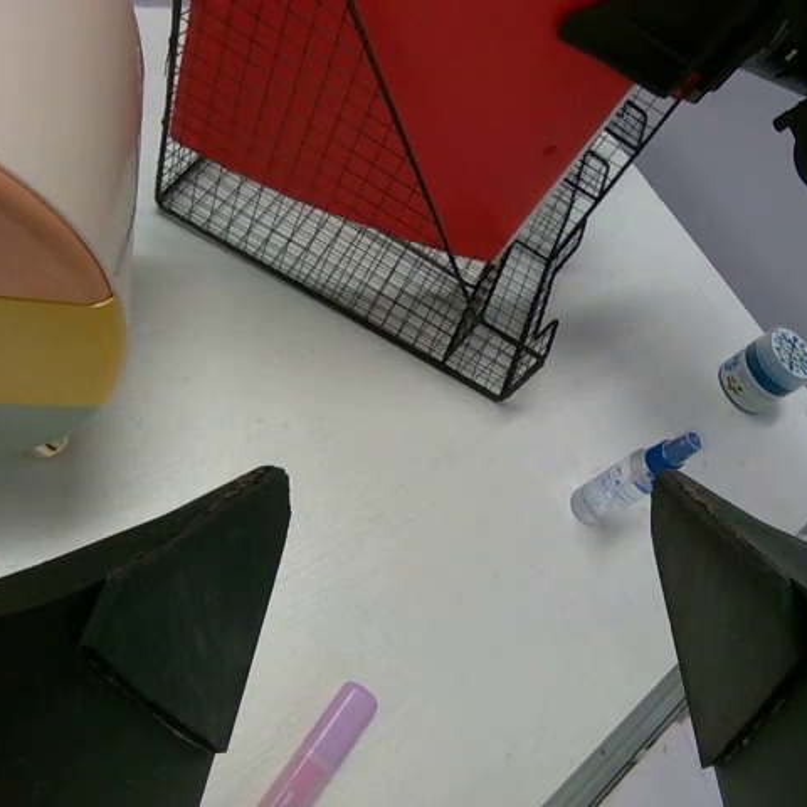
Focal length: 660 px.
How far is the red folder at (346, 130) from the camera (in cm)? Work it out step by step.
Physical size ≈ 27.0 cm
Endpoints: (172, 130), (597, 130)
Apparent size = 597 - 172 = 425 px
Depth = focal length · physical size / apparent size = 660 · 27.0 / 425 = 41.9 cm
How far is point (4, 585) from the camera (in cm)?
8.2
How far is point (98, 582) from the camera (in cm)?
8.2
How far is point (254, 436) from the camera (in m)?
0.435
